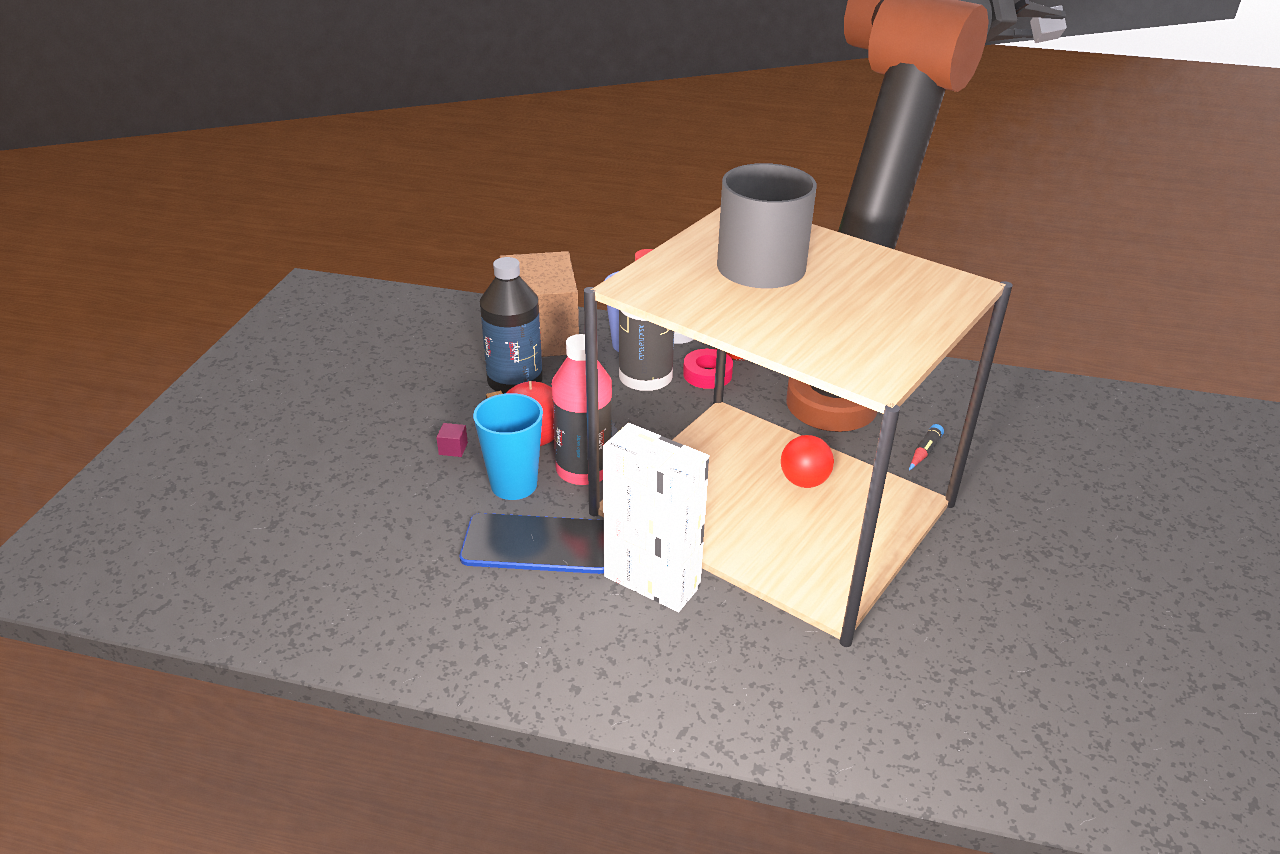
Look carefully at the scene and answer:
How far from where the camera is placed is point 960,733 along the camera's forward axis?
880mm

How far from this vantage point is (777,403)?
1.258 meters

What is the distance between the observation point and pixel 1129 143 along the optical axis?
13.508 ft

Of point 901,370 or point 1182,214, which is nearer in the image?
point 901,370

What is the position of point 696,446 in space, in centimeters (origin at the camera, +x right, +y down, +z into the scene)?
(6.4, 2.2, 117.6)

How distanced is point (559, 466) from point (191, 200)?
299.0 cm

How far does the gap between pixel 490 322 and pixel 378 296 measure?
313mm

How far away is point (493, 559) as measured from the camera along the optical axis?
102.8cm

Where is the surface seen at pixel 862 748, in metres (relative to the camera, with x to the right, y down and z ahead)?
(0.187, 0.270, 0.867)

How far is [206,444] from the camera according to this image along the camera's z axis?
1181 mm

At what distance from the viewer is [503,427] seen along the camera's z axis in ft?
3.663

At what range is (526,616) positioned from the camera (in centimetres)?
97.9

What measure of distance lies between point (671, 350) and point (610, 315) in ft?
0.340

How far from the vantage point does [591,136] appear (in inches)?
161.65

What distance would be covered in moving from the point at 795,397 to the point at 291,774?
45.90 inches

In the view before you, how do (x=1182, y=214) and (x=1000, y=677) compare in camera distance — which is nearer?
(x=1000, y=677)
